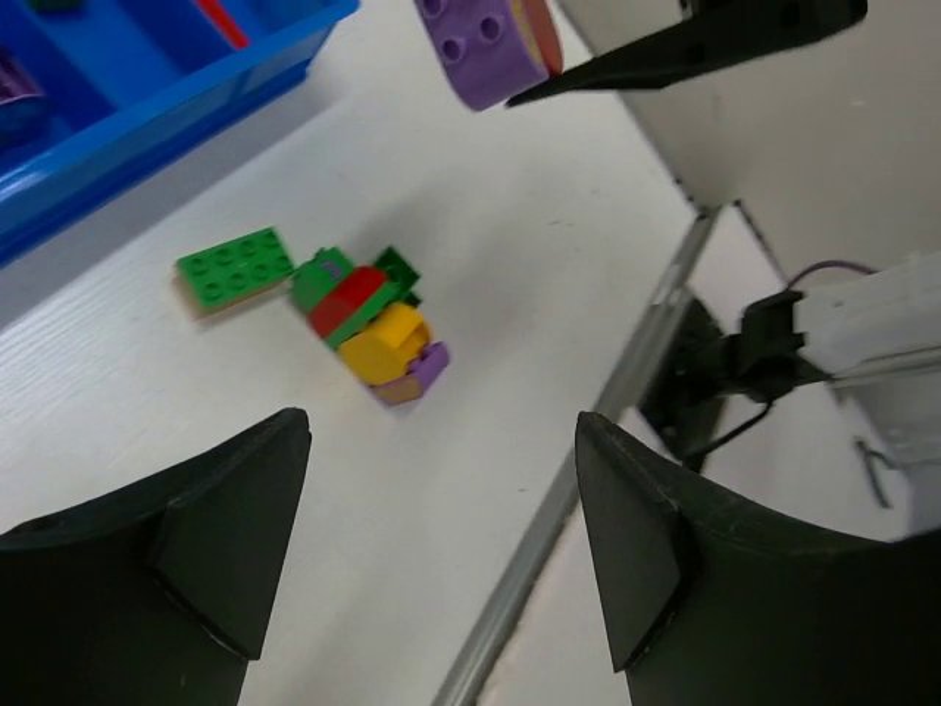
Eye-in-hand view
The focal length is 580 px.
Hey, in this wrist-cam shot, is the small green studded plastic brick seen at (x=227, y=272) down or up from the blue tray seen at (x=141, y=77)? down
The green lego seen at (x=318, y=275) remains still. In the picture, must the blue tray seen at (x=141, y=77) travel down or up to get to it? down
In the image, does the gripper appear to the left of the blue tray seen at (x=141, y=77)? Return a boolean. false
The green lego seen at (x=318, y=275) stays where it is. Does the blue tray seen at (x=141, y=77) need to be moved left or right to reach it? right
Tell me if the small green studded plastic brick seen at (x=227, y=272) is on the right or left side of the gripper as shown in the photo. left
